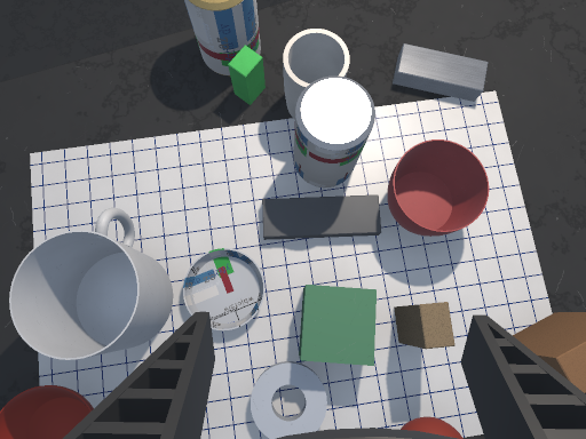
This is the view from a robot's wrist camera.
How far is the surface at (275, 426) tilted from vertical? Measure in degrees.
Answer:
90
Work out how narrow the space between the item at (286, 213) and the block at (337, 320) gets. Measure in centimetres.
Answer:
5
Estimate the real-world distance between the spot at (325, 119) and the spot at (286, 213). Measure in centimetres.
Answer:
12
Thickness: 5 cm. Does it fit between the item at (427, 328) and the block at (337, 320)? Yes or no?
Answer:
no
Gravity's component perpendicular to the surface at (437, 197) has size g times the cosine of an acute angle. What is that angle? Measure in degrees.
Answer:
0
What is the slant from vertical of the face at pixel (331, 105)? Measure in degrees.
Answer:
90
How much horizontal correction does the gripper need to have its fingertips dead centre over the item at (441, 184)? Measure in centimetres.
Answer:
18
